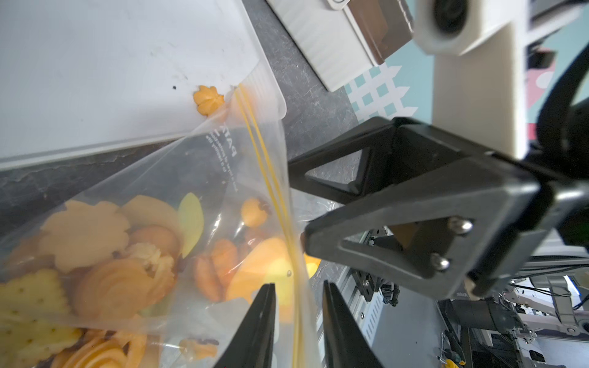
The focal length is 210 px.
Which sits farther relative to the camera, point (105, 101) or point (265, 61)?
point (265, 61)

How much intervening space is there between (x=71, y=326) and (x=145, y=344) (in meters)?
0.042

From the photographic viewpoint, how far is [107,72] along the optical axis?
181 millimetres

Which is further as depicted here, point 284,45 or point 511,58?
point 284,45

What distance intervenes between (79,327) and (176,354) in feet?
0.206

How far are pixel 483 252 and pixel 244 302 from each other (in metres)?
0.168

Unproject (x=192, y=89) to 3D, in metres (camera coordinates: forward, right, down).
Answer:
(0.240, -0.122, -0.097)

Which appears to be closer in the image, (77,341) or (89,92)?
(77,341)

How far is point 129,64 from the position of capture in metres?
0.196

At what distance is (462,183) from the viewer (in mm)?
80

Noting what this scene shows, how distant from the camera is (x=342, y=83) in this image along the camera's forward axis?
50.4cm

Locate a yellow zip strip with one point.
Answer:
(270,172)

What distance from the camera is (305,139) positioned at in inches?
15.54

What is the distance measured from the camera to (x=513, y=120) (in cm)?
8.9

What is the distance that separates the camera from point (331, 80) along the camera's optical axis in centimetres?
50.5

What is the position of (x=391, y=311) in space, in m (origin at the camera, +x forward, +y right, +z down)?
(0.441, 0.203, 0.266)

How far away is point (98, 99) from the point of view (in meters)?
0.171

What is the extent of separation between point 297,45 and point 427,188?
1.614 ft
